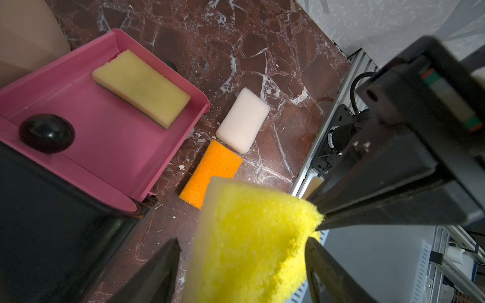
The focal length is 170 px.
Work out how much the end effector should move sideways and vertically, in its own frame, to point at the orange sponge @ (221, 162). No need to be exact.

4 centimeters to the left, 7 centimeters down.

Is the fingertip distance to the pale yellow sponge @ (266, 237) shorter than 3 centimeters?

Yes.

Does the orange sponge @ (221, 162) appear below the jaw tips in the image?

No.

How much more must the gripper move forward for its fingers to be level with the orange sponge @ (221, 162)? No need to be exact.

21 centimeters.

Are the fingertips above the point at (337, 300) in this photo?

Yes.

